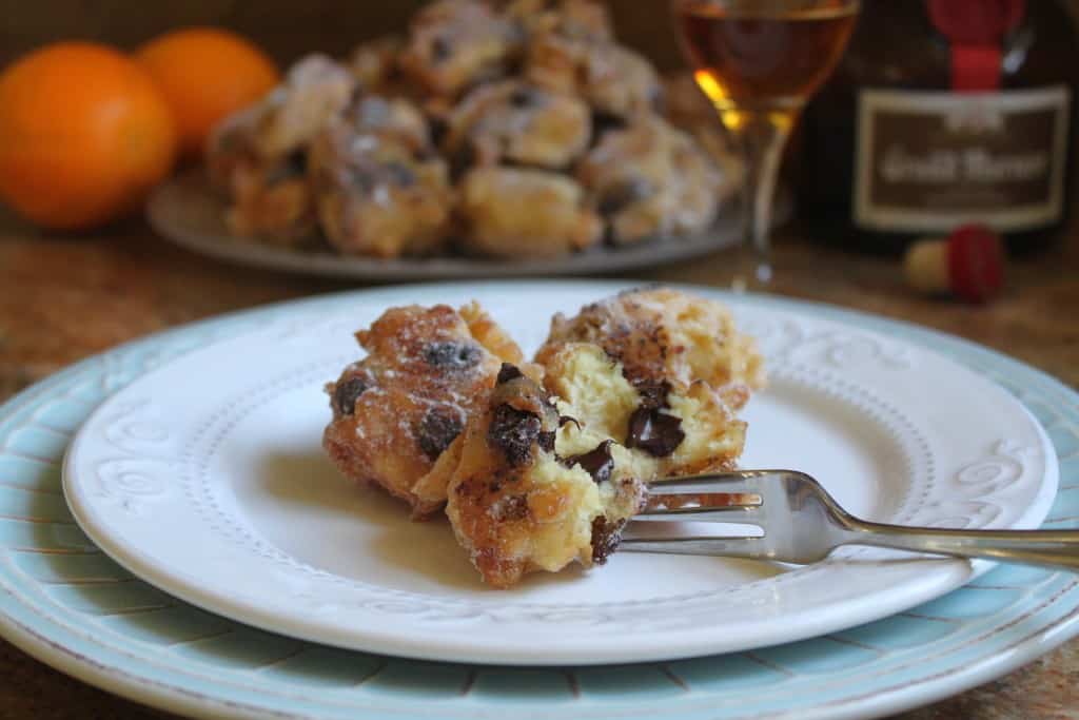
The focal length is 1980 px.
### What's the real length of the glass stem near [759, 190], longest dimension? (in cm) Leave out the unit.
6.0

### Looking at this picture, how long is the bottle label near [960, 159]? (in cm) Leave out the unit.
7.8

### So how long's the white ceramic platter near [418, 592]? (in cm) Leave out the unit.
23.4

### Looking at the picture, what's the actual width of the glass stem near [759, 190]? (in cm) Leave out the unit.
1.1

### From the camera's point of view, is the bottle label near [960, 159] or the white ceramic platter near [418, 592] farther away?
bottle label

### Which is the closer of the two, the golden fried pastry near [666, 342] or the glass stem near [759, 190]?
golden fried pastry

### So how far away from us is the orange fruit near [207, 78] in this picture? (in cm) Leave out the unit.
84.8

